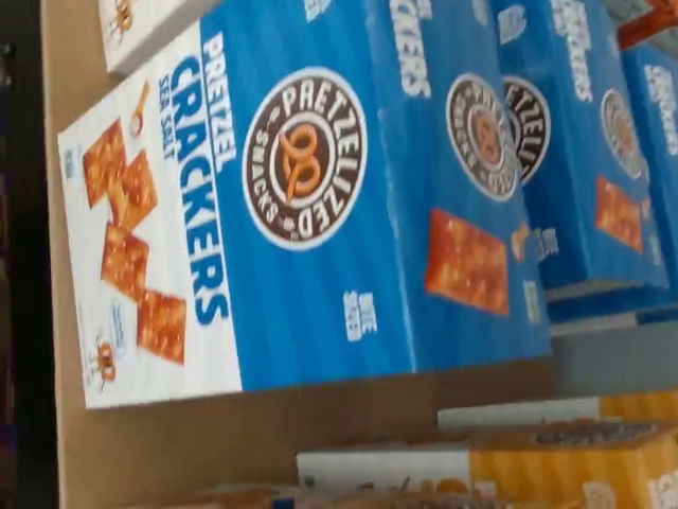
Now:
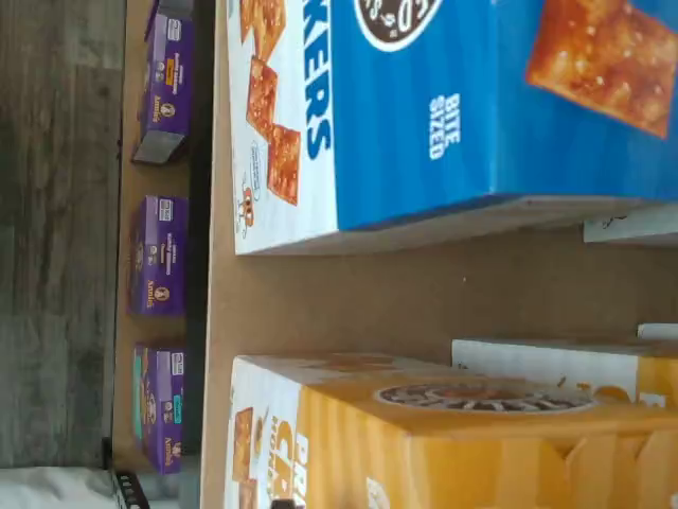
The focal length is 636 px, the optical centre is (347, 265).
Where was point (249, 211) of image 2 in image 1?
[108, 366]
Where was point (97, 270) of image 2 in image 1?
out of view
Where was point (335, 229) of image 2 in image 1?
[238, 389]
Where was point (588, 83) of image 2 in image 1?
[461, 286]
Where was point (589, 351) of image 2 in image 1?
[426, 451]
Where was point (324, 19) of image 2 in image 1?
[211, 209]
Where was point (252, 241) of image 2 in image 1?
[113, 395]
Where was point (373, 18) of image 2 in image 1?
[270, 220]
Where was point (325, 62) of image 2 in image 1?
[216, 244]
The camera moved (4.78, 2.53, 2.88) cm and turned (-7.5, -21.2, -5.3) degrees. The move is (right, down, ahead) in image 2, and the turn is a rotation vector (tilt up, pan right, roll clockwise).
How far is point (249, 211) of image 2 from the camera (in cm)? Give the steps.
Match in image 1: (108, 366)
Lens distortion: small
Corrected for the turn = (108, 366) rotated by (7.5, 21.2, 5.3) degrees = (351, 267)
Disparity in x = 351 - 249 = 102 px
Pixels from centre = 351 - 347 = 4 px
Depth = (focal length * move right - pixels from centre * move ahead) / disparity = (636 * 4.78 - 4 * 2.88) / 102 = (3040.08 - 11.52) / 102 = 3028.56 / 102 = 29.7 cm
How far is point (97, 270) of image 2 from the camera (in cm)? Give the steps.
Match in image 1: out of view, so can't triangulate
Depth by eye: about 97.3 cm
